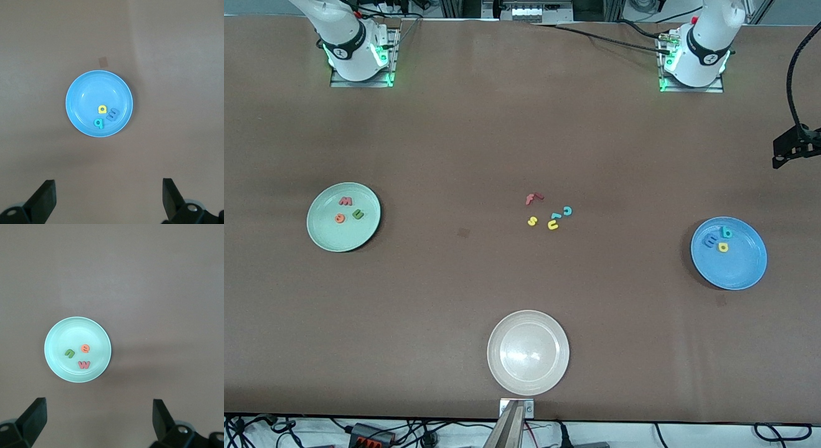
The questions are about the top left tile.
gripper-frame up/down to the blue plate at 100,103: 6.0 cm up
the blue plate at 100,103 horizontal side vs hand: Left
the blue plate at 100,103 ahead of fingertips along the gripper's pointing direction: 39.3 cm
